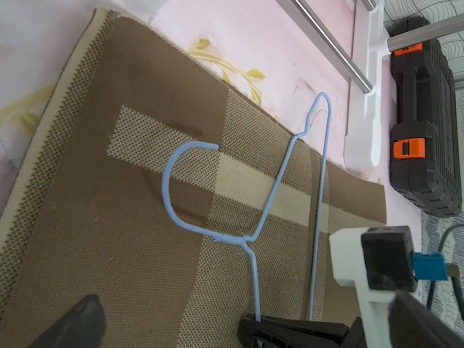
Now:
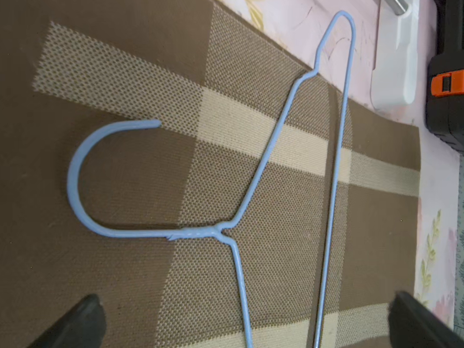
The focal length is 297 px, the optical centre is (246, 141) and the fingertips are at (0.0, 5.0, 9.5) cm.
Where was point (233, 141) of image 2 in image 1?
[241, 195]
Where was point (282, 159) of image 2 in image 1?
[277, 211]
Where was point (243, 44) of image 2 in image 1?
[249, 119]
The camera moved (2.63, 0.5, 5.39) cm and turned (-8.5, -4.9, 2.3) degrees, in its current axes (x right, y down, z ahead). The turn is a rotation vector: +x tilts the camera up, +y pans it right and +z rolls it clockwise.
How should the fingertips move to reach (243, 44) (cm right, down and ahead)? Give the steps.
In image 1: (249, 119)
Lens distortion: small
Corrected for the turn = (249, 119) rotated by (8.5, 4.9, -2.3) degrees = (273, 73)
Shift in x = 273 − 243 = 30 px
Pixels from centre = 273 − 246 = 27 px
Depth = (focal length × move right − pixels from centre × move ahead) ÷ shift = (297 × 2.63 − 27 × 5.39) ÷ 30 = (781.11 − 145.53) ÷ 30 = 635.58 ÷ 30 = 21.2 cm
Right of the camera ≈ -0.2 cm
Down from the camera ≈ -6.5 cm
From the fingertips = (right, down, depth) − fingertips = (-0.2, -6.5, 21.2) − (0.0, 5.0, 9.5) = (-0.2, -11.5, 11.7) cm
Would closing now pinch that exact spot? no
